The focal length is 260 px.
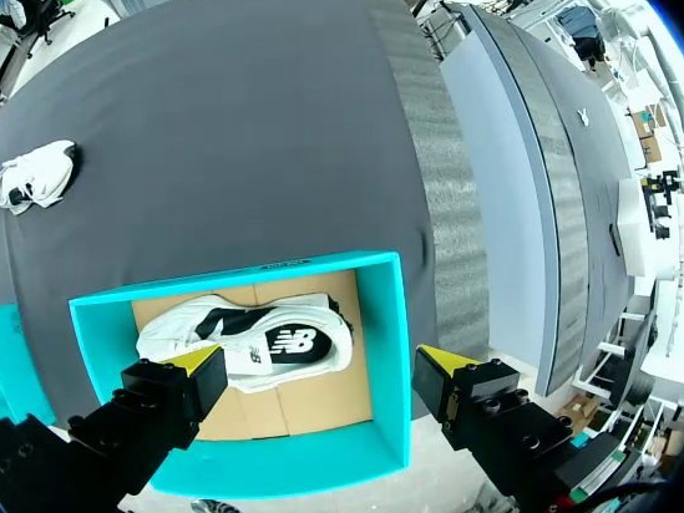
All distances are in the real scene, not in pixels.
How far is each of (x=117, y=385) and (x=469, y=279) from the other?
1.905ft

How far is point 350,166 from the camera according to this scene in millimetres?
381

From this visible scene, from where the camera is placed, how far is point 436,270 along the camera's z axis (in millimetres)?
420

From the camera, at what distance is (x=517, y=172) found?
0.612 meters

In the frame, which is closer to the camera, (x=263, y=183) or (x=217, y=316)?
(x=217, y=316)

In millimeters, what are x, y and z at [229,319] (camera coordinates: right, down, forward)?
(-128, 74, 278)

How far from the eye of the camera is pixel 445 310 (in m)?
0.427

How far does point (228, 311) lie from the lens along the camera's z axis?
29.2 centimetres

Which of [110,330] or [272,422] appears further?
[272,422]

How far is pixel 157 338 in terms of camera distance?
0.264m

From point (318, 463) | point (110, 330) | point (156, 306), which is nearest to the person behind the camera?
point (110, 330)

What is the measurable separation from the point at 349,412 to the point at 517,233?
0.671 m

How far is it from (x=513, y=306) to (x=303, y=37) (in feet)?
2.999

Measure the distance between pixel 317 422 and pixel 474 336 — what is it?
324 millimetres

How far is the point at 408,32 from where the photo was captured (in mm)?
409

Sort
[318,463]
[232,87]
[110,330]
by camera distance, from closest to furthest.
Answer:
[110,330], [318,463], [232,87]

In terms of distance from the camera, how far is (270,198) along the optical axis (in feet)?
1.166

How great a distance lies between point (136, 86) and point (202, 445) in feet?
2.132

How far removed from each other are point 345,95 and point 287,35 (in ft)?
0.585

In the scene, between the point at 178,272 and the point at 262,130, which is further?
the point at 262,130

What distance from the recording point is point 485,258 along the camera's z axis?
44.9 cm

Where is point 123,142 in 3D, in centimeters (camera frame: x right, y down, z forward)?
(-35.8, -19.0, 29.3)

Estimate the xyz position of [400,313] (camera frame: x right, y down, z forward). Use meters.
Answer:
(0.058, 0.056, 0.253)
